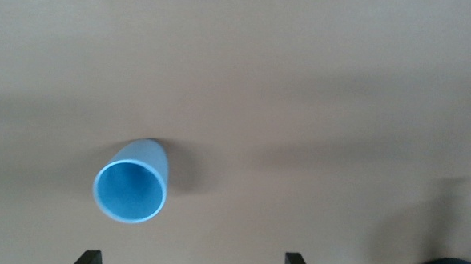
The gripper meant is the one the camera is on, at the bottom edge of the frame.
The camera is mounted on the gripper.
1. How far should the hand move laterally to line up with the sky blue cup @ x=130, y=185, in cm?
It's 10.2 cm left.
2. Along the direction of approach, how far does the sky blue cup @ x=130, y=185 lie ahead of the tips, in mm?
About 250 mm, forward only.
